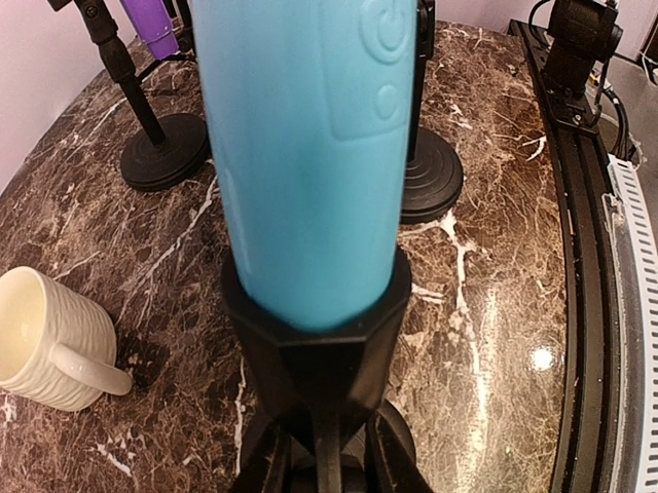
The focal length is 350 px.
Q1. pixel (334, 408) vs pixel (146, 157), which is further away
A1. Pixel (146, 157)

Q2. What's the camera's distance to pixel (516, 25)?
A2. 47.5 centimeters

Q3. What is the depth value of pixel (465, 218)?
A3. 28.5 centimeters

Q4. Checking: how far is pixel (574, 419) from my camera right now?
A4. 19.4 centimeters

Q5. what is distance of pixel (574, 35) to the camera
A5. 27.6 centimeters

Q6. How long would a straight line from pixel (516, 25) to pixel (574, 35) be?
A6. 26.1 centimeters

